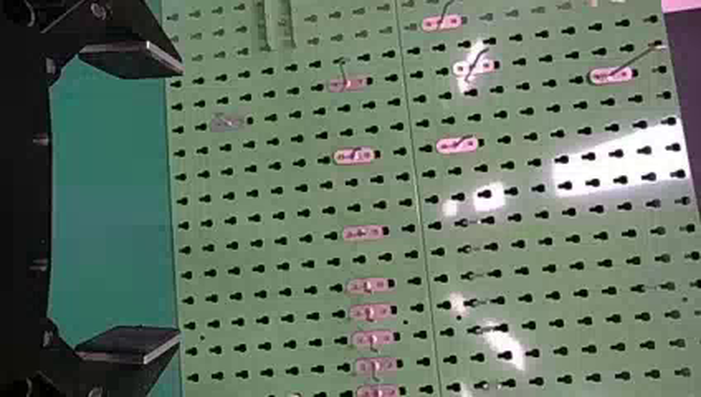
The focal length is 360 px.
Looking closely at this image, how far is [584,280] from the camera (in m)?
0.651

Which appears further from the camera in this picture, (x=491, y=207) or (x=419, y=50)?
(x=419, y=50)

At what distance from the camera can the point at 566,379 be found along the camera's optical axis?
0.651 metres

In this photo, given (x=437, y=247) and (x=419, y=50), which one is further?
(x=419, y=50)

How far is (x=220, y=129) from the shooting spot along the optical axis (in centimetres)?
73.2

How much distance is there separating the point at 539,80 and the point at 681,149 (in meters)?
0.284

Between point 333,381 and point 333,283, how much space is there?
0.184 m

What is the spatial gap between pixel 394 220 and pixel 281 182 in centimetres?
23.4

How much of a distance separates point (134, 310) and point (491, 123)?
72.3 centimetres

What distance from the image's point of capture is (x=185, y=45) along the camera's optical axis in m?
0.753

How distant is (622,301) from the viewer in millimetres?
643

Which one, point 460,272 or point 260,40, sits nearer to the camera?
point 460,272

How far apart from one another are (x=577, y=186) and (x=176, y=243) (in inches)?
31.11

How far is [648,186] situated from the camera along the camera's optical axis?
0.654 meters

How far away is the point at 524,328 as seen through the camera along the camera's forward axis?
2.156ft

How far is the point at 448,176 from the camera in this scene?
0.686m

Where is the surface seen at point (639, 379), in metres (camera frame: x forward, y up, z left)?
(0.631, -0.318, -0.516)

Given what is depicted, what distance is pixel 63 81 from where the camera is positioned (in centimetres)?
50.3

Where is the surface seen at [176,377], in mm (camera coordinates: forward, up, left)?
(687, -343, 337)

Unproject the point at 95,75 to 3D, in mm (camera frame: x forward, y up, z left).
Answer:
(562, 200, 405)

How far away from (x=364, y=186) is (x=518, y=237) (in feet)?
1.000
